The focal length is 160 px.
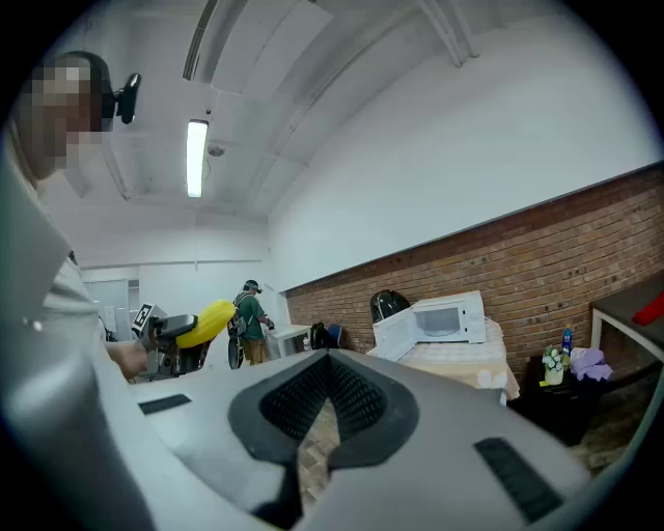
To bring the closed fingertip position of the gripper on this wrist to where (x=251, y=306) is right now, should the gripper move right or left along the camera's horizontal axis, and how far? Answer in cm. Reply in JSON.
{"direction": "left", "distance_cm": 89.0}

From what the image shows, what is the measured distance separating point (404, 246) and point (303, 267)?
135.3cm

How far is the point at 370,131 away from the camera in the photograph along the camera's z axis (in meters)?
1.185

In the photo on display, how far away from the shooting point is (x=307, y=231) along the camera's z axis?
1973mm

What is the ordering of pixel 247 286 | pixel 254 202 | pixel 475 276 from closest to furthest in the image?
pixel 475 276, pixel 247 286, pixel 254 202

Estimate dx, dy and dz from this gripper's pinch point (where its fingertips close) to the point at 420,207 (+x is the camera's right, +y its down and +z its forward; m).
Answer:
(0.631, -0.479, 0.870)

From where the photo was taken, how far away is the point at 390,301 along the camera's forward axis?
3.297 feet

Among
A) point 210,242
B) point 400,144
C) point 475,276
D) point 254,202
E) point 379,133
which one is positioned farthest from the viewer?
point 254,202

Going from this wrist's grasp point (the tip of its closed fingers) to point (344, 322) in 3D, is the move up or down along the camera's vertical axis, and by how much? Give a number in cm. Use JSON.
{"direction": "down", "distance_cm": 56.3}

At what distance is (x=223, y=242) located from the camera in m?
2.378

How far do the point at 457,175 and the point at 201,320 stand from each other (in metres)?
1.351

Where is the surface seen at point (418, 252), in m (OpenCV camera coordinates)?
(0.681, -0.125, 1.136)

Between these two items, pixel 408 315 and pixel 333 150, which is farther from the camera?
pixel 333 150

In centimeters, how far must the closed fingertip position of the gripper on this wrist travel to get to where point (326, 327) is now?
201.8

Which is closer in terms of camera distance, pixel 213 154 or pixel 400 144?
pixel 400 144

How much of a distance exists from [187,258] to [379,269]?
108.19 inches

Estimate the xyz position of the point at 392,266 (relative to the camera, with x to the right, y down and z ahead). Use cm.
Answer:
(52.8, -2.1, 130.8)

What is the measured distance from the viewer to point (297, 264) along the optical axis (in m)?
2.187

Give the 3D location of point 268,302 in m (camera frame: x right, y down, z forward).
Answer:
(-1.118, 0.595, 2.608)

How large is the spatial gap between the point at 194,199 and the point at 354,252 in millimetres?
2735

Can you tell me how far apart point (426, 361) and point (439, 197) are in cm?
99.7

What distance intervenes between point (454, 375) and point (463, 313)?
35.9 centimetres

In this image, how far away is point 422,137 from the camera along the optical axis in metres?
0.873

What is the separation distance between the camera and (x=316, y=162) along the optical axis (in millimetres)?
1780

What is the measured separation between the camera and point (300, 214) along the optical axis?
2082 mm

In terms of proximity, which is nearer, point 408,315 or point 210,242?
point 408,315

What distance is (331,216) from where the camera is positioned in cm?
163.7
